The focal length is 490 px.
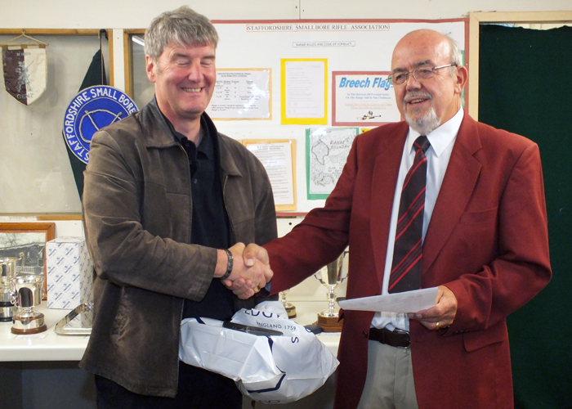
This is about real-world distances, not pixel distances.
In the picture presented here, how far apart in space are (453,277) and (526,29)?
1769 mm

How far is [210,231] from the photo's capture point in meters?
1.49

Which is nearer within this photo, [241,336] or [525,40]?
[241,336]

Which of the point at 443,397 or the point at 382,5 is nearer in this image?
the point at 443,397

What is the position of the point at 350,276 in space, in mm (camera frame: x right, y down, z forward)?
(201, 227, 1530)

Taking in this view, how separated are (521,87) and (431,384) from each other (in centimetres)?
184

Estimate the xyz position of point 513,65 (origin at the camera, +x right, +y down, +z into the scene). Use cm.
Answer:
(118, -72, 252)

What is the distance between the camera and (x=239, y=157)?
162cm

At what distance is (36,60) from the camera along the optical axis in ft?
7.92

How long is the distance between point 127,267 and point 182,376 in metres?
0.40

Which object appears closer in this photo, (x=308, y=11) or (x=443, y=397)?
(x=443, y=397)

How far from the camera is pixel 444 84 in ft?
4.73

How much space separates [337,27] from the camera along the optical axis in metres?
2.44

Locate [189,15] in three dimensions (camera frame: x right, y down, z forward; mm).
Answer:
(-275, -542, 1399)

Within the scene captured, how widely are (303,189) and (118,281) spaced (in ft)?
4.51

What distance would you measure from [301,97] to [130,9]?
963 millimetres

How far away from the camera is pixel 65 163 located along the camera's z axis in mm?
2545

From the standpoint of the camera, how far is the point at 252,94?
2473 mm

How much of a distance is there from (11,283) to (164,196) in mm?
1162

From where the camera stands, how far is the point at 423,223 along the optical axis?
4.56ft

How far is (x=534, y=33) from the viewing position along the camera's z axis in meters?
2.50
